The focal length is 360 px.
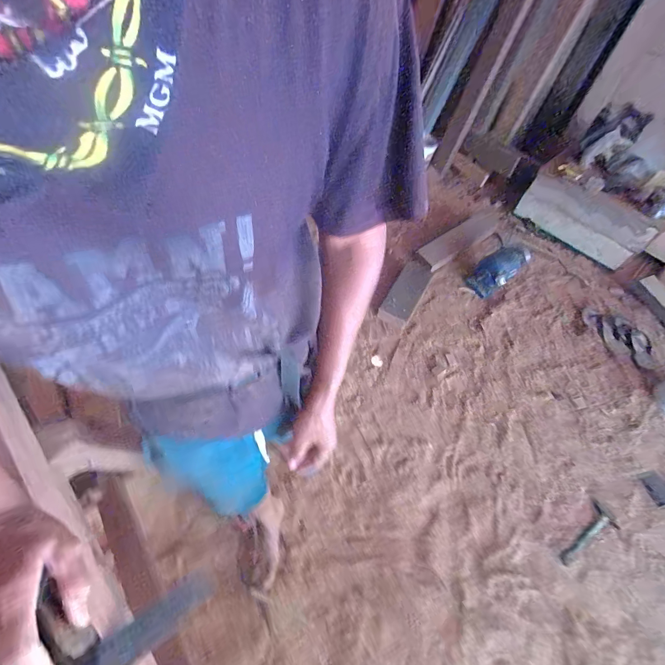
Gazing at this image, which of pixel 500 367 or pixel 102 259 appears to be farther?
pixel 500 367

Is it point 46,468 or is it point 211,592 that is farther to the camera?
point 211,592

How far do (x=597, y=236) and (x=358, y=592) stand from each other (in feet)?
5.180

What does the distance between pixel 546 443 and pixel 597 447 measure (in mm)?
168

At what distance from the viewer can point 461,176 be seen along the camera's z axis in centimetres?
175.9

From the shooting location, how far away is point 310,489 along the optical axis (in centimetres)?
113.3

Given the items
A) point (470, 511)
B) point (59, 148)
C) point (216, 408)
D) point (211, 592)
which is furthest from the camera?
point (470, 511)

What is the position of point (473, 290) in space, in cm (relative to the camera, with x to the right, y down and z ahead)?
(60.4, -18.1, 151.9)

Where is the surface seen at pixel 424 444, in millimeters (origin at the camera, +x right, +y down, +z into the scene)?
(316, 383, 1213)

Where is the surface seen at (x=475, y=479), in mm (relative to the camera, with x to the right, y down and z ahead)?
(467, 482, 1163)

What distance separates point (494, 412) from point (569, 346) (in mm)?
429

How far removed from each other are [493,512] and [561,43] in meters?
1.874

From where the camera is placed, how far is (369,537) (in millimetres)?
1078

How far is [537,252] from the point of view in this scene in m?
1.801

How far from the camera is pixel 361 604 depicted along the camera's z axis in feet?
3.259

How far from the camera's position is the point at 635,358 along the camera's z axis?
4.183 feet

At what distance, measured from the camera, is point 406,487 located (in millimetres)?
1147

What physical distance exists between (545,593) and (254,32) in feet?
4.404

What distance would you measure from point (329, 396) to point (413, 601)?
0.863m

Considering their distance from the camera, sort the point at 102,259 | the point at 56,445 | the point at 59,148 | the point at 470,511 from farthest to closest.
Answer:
the point at 470,511 > the point at 56,445 > the point at 102,259 > the point at 59,148

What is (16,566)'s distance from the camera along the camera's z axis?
0.298 m

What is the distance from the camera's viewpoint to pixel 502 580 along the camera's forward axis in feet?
3.282

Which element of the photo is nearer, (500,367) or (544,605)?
(544,605)
